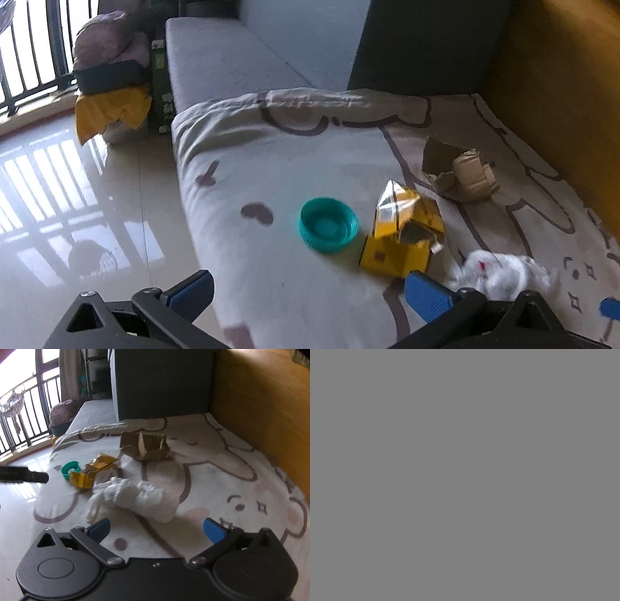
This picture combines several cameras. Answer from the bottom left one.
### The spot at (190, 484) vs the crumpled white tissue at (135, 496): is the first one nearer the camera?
No.

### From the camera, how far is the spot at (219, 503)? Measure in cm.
Close to 24.7 centimeters.

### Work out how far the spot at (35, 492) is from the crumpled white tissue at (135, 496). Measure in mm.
It's about 1318 millimeters.

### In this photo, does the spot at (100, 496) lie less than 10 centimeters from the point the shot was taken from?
No.

